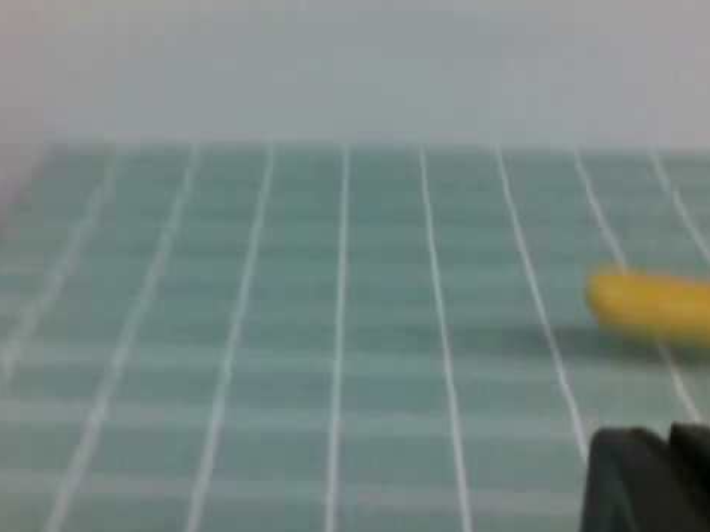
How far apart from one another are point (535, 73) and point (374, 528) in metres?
0.342

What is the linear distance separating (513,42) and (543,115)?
5.4 cm

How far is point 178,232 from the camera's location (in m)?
0.510

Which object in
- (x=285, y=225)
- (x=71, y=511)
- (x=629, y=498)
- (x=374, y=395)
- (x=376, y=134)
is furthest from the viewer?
(x=376, y=134)

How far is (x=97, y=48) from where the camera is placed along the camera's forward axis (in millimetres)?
562

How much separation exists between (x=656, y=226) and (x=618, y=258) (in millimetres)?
48

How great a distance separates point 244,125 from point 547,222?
0.672ft

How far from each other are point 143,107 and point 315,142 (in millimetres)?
114

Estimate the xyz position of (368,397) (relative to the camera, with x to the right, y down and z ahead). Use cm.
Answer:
(0.6, 5.7, 39.4)

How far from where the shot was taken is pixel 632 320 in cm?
36.7

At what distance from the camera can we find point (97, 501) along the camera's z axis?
0.337m

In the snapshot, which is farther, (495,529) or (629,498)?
(495,529)

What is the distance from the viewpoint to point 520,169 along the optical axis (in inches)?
23.24

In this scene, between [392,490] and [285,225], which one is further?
[285,225]

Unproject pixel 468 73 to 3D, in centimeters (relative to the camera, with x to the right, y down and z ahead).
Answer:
(7.0, -12.1, 57.5)

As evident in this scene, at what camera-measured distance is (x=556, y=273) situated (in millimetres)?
486

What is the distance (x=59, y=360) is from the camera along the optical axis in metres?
0.408

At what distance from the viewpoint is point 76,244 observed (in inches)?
19.54

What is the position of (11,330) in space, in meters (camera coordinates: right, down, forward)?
(-0.163, 0.031, 0.426)

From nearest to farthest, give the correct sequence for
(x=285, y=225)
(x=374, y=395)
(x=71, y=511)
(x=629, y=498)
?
(x=629, y=498), (x=71, y=511), (x=374, y=395), (x=285, y=225)

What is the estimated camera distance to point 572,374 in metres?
0.411

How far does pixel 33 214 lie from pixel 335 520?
0.291m
